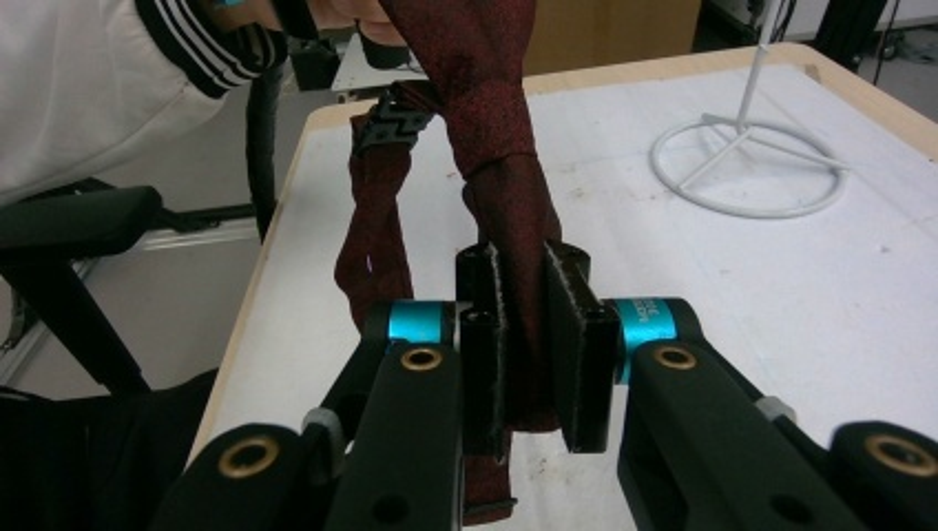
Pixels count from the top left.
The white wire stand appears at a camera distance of 365 mm.
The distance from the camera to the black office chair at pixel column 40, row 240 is 419 mm.
